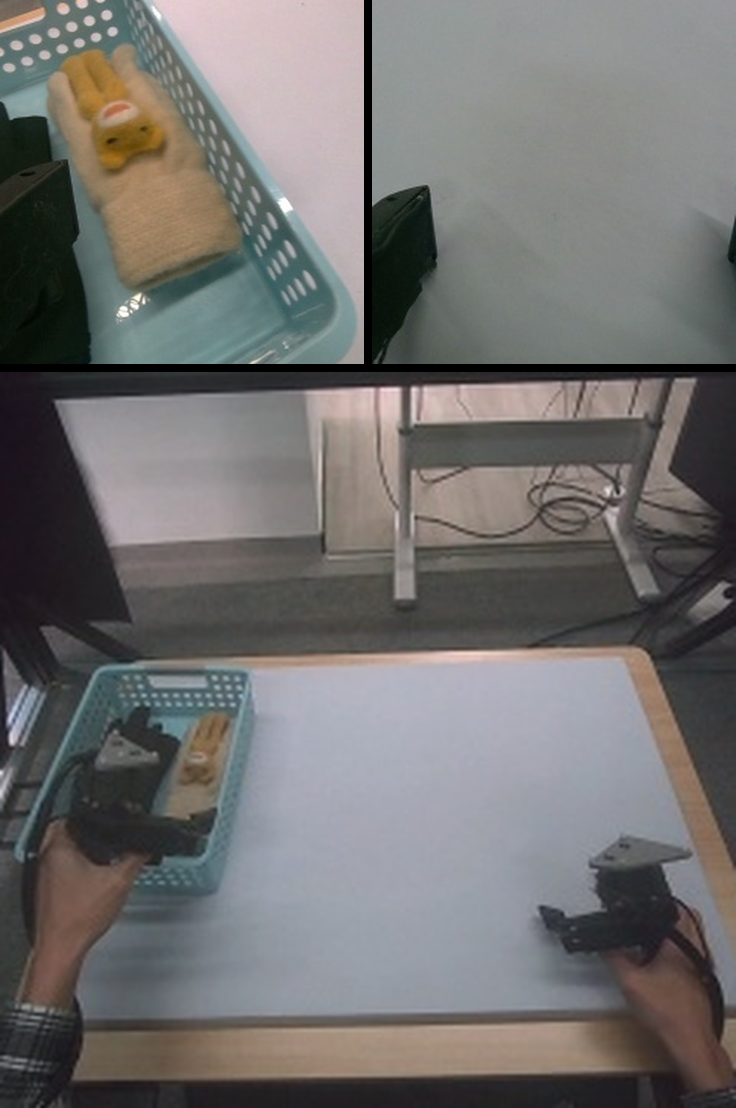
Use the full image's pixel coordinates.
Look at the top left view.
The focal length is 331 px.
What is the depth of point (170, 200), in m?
0.183
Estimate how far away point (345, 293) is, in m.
0.125
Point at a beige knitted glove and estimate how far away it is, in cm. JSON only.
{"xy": [154, 202], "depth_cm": 18.2}
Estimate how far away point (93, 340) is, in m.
0.188
